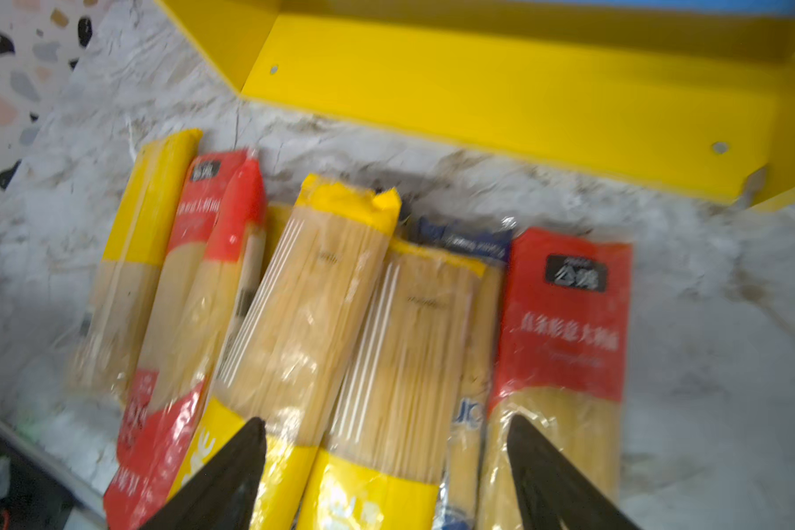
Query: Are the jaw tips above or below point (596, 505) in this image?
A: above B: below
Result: A: above
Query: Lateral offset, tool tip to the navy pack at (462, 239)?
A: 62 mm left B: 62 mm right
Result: B: 62 mm right
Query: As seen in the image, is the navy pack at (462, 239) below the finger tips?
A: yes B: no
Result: B: no
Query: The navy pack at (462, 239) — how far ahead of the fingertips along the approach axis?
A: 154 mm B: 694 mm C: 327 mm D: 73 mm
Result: A: 154 mm
